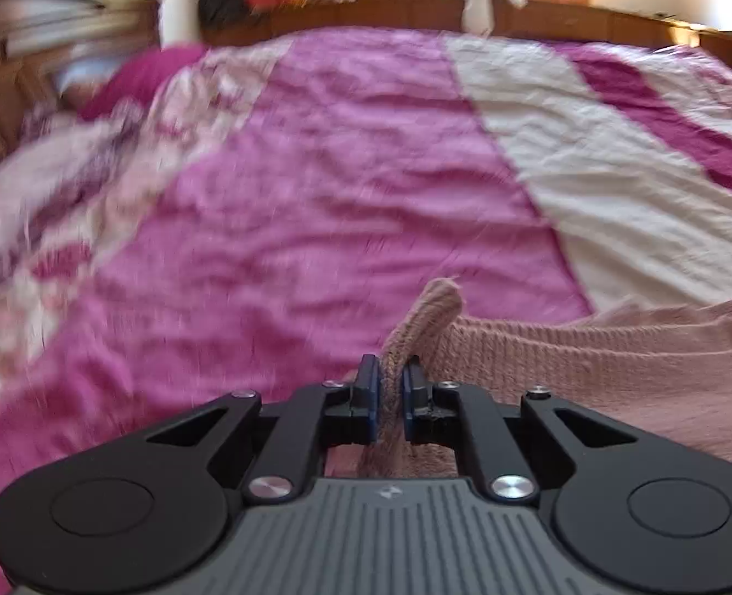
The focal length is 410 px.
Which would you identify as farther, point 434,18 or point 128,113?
point 434,18

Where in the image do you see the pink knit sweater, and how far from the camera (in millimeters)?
(640, 364), 180 millimeters

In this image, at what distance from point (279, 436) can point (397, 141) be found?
0.49 metres

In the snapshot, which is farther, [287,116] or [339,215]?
[287,116]

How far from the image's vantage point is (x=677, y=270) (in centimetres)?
25.6

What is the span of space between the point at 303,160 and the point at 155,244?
0.22 meters

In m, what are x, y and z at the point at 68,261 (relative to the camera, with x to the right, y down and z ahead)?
(-0.330, -0.033, 0.366)

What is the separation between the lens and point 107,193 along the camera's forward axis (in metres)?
0.48

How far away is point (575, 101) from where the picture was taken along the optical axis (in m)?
0.62

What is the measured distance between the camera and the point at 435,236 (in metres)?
0.33

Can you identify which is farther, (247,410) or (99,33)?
(99,33)

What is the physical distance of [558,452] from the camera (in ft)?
0.23

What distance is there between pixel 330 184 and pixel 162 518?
41.2 centimetres

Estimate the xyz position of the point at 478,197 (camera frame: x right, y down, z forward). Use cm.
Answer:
(10.7, -9.5, 37.4)

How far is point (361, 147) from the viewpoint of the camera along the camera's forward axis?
505mm

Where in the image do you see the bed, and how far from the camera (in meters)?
[311,172], 0.467 meters

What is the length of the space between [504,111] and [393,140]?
22.5 cm

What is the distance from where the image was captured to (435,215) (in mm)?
349

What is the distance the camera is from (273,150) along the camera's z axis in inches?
21.68
